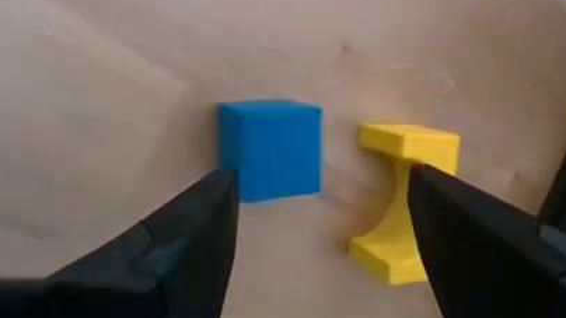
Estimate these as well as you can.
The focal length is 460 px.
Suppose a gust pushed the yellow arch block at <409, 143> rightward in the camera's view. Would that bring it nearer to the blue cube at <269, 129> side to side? No.
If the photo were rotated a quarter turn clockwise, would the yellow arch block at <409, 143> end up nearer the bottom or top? Bottom.
